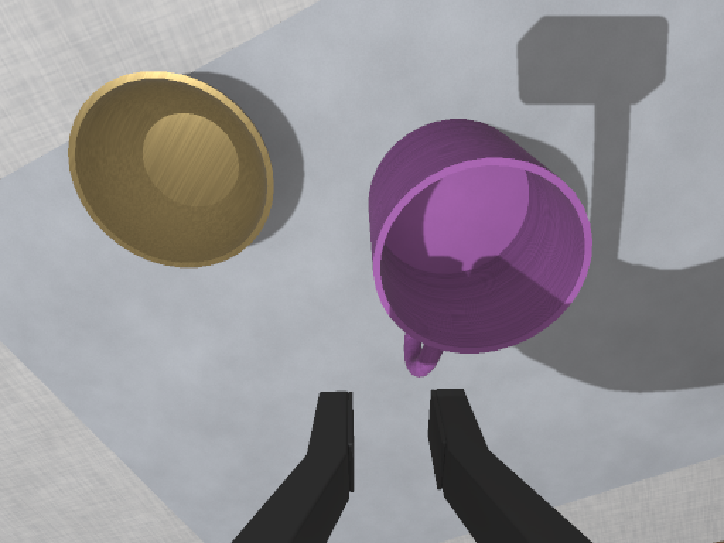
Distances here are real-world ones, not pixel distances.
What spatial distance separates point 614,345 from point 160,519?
0.368m

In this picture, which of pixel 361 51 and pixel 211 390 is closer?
pixel 361 51

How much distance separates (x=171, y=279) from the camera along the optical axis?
29.6cm

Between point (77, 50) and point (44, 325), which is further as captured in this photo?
point (44, 325)

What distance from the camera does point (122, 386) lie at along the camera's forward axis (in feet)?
1.093

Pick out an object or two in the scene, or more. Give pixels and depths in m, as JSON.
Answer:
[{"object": "mug", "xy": [473, 241], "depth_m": 0.283}, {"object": "bowl", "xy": [171, 168], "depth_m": 0.261}]

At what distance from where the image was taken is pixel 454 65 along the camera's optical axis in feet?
0.798

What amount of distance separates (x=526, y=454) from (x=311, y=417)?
0.163 m

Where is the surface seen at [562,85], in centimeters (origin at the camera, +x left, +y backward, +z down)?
(-10.0, -24.8, -9.3)

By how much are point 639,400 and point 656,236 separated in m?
0.127

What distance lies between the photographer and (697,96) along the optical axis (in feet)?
0.825

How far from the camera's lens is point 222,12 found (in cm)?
23.1

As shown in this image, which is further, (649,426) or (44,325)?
(649,426)

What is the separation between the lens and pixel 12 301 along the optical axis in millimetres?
302

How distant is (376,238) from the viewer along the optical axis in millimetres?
204

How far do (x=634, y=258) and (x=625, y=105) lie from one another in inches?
3.59

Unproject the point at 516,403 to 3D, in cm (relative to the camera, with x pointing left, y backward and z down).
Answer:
(-10.8, -34.5, 9.2)

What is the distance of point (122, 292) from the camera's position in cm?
29.9
